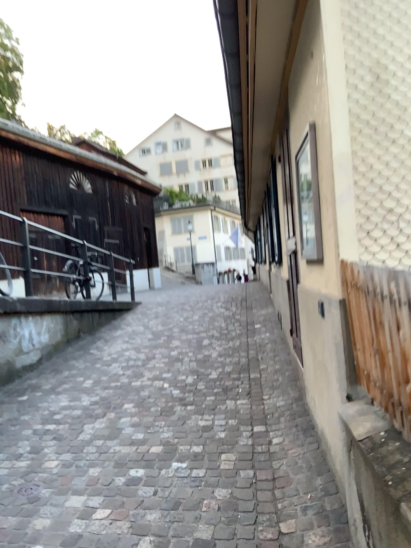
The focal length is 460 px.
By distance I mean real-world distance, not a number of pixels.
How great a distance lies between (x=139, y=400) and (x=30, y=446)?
1.00 metres

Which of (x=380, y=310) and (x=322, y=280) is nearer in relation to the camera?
(x=380, y=310)

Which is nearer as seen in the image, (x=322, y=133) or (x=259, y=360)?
(x=322, y=133)

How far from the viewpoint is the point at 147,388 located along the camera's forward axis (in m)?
4.35

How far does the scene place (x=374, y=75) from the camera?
1.96 metres

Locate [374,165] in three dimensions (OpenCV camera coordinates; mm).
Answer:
(724, -465, 1982)

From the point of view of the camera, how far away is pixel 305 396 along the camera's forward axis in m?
3.51

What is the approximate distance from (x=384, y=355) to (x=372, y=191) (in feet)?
2.51

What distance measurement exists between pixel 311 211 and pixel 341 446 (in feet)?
4.29

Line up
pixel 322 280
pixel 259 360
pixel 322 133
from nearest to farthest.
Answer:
pixel 322 133 → pixel 322 280 → pixel 259 360

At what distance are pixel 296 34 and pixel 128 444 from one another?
286 cm

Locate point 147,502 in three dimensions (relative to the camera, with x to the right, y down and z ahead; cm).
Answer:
(-31, 121, 248)

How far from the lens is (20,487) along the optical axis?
8.93 feet

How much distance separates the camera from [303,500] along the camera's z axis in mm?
2349

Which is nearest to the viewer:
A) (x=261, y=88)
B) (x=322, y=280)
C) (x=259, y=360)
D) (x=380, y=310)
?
(x=380, y=310)

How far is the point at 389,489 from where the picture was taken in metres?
1.31

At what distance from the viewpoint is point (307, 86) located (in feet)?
8.25

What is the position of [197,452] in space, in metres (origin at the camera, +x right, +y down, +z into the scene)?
(-0.05, 1.14, 2.97)

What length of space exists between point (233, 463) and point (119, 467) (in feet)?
2.31

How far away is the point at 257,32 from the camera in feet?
9.26

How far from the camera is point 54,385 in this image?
463 cm

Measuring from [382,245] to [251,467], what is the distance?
154 centimetres
